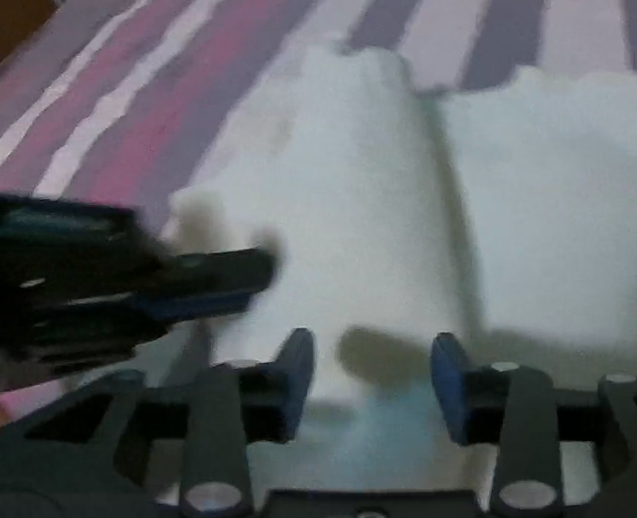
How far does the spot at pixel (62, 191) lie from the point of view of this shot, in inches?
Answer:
approximately 16.0 in
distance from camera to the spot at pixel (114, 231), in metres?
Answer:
approximately 0.146 m
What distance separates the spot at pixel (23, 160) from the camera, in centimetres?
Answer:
approximately 49.2 cm
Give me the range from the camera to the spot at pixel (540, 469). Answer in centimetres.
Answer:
approximately 6.1 cm
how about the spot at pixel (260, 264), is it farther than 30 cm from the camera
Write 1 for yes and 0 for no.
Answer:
0
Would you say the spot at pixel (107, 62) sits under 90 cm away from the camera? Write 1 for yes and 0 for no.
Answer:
1
